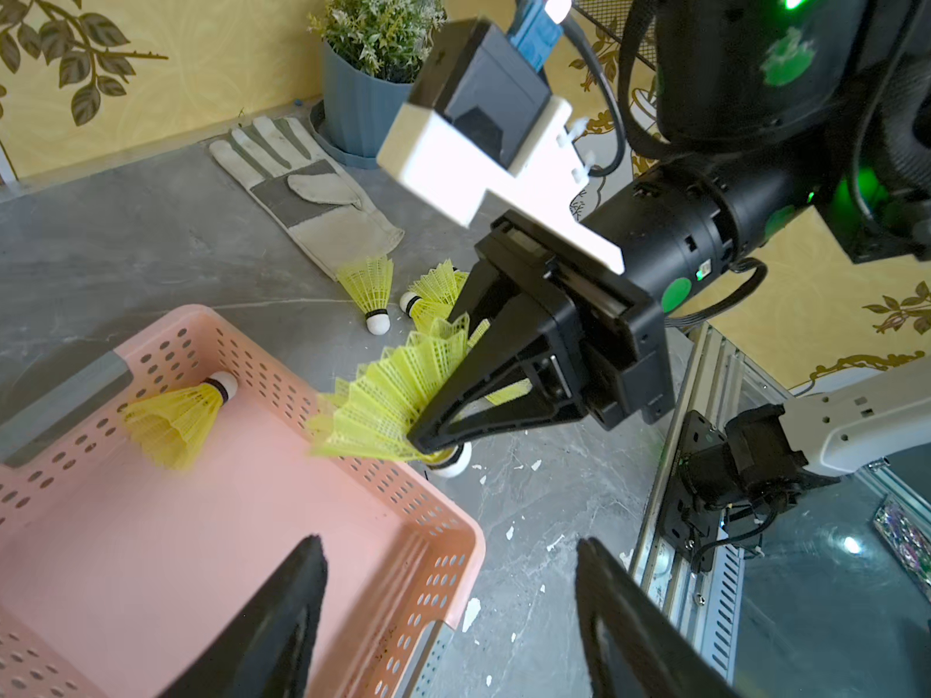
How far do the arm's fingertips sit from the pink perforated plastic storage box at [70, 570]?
roughly 32.6 cm
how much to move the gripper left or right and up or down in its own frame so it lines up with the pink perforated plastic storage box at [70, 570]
25.8 cm left, 16.8 cm down
